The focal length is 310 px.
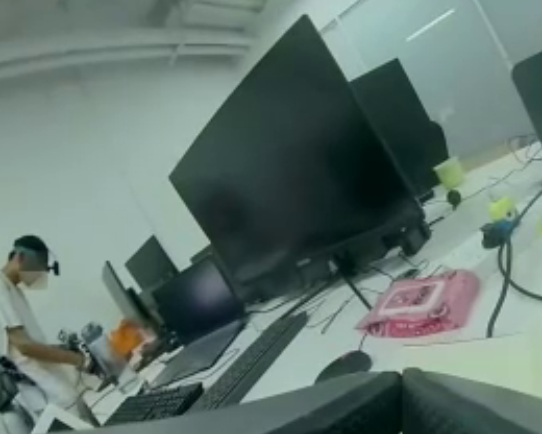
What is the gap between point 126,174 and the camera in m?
2.841

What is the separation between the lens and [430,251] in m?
0.590

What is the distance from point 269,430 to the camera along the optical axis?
0.069 meters

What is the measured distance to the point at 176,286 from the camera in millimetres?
1096

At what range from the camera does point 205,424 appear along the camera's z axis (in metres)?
0.075

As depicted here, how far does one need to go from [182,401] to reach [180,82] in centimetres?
337.7

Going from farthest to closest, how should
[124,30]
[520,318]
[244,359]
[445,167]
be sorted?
[124,30] → [445,167] → [244,359] → [520,318]

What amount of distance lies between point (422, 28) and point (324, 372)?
3097 mm

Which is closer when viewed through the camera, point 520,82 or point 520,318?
point 520,318

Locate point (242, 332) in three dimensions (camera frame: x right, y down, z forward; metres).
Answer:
(-0.089, 0.319, 0.901)

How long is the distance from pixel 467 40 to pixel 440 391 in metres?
3.131

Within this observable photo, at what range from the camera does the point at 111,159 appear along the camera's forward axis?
2799mm

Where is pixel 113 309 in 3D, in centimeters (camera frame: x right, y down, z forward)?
(-117.9, 65.6, 238.8)

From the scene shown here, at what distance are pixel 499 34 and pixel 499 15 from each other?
0.564 ft

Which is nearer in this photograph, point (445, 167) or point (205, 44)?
point (445, 167)

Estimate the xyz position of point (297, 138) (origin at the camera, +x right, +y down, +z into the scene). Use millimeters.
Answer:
(41, -134, 549)

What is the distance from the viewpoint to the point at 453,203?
0.753 m

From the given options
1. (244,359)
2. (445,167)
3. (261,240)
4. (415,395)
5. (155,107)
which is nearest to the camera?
(415,395)

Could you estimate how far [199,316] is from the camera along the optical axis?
1.087m

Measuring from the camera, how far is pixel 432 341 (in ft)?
1.085

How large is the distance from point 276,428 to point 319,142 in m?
0.487

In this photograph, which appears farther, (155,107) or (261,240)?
(155,107)

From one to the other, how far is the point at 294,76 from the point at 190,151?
382 mm
